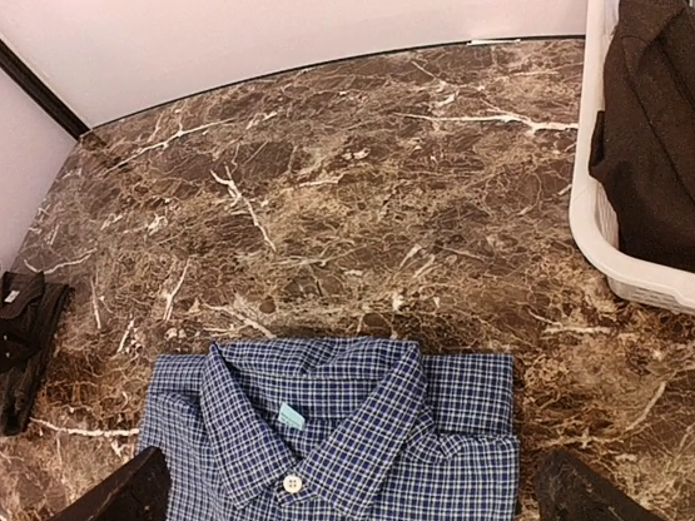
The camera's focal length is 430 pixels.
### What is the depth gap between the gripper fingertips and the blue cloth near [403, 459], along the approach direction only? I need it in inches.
4.1

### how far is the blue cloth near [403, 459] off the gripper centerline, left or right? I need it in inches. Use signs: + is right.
+1.2

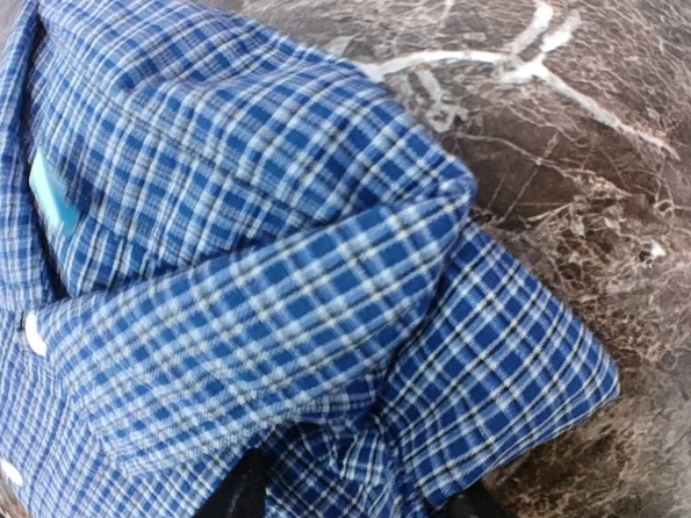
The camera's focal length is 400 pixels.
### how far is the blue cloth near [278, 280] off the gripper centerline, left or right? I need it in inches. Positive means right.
-0.6

